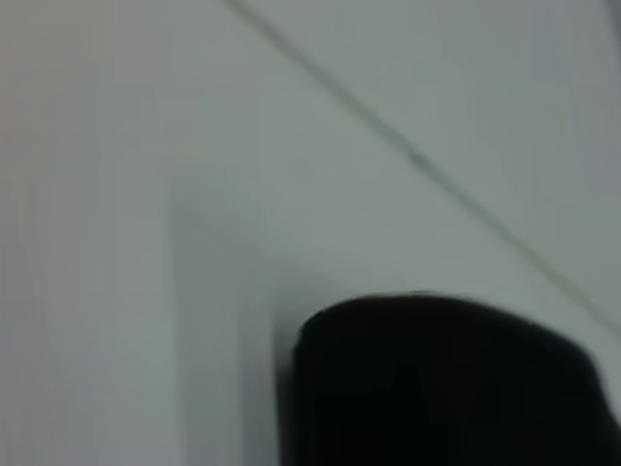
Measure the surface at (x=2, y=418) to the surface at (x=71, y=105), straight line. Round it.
0.09 meters.
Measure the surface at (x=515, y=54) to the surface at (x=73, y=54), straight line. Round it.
0.42 meters.
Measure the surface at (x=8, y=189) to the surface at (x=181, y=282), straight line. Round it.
0.06 meters.
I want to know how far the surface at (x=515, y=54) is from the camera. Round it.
0.65 meters.
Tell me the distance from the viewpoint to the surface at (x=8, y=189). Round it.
0.24 meters.
